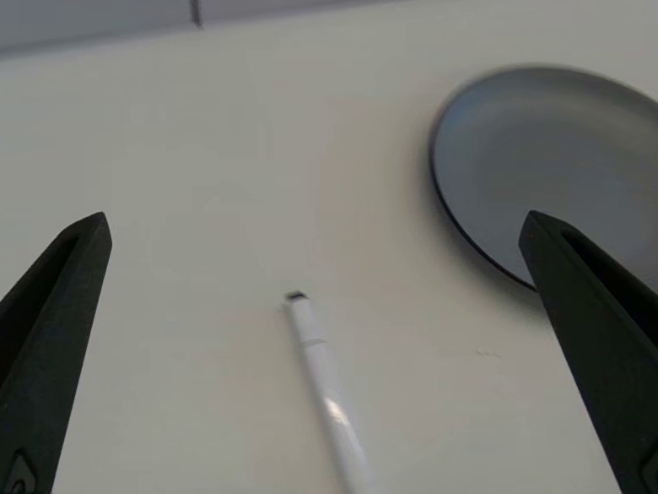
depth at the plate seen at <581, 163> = 45.5 cm
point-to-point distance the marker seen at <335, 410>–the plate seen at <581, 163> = 28.5 cm
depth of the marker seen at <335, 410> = 34.0 cm
